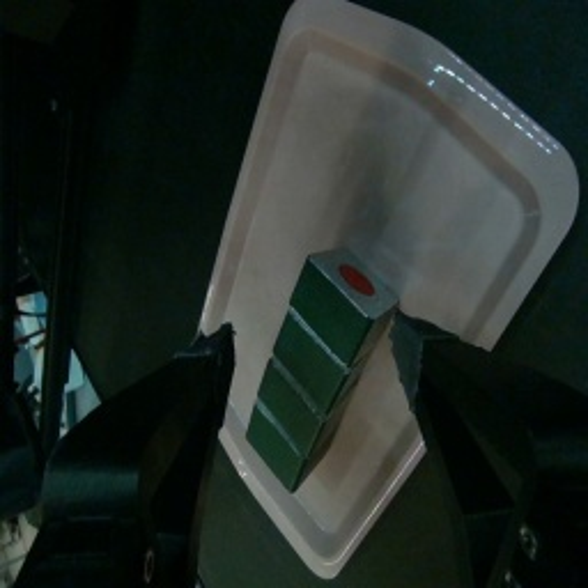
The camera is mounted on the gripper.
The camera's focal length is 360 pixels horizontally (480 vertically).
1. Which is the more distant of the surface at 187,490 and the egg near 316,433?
Not in this picture
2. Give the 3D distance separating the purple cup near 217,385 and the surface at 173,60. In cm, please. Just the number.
Not in view
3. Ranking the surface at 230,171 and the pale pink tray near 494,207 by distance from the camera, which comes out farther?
surface at 230,171
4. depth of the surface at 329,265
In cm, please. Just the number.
17.2
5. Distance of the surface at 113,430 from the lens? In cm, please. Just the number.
7.8
